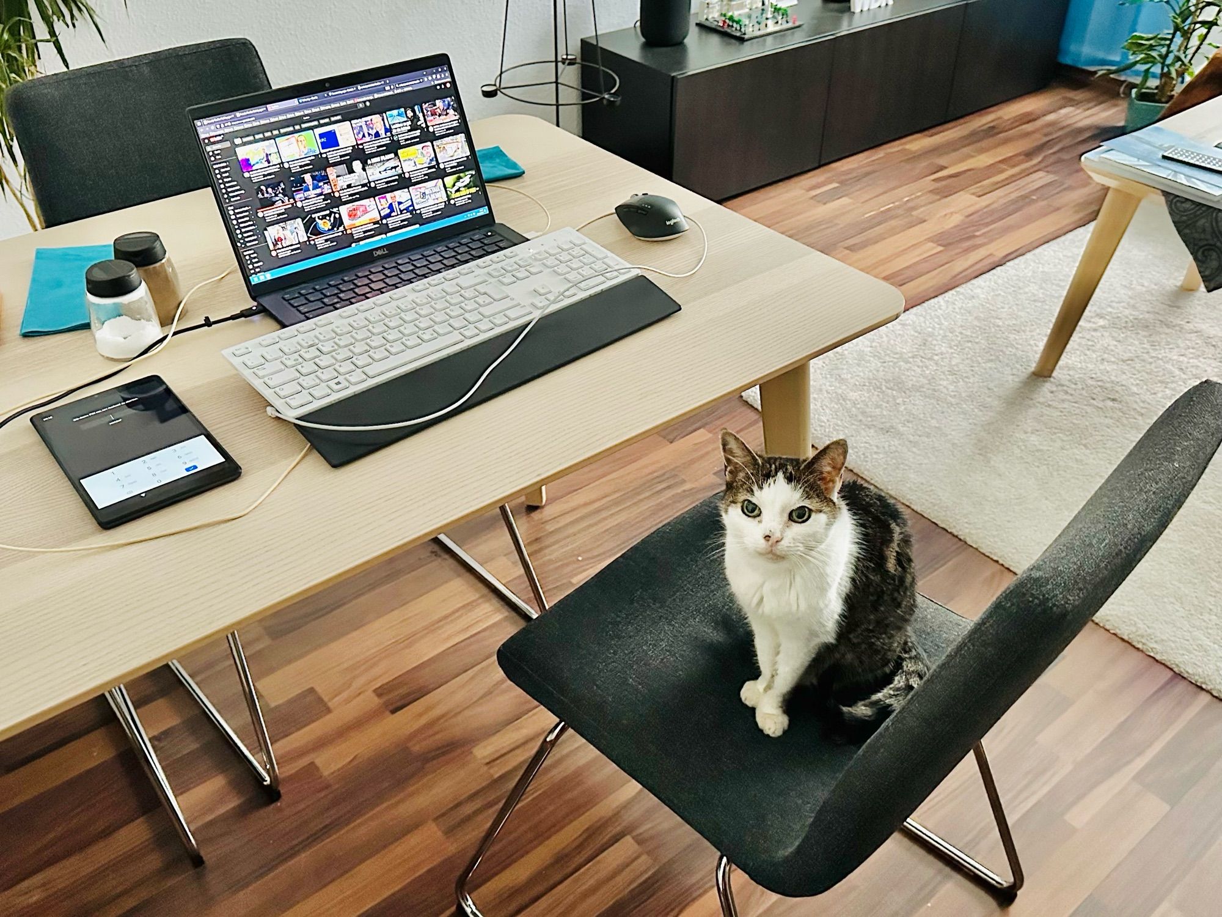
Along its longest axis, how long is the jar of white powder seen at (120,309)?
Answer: 0.4 ft
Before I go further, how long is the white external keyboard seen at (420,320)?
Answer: 1.4 ft
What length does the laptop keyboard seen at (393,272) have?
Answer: 0.9 ft
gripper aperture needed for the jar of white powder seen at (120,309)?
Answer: 0.2 ft
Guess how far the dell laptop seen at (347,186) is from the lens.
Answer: 5.6 ft
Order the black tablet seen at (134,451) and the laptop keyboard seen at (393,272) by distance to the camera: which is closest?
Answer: The black tablet
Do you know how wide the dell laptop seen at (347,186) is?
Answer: 1.0 ft
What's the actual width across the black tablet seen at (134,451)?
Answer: 0.5 ft
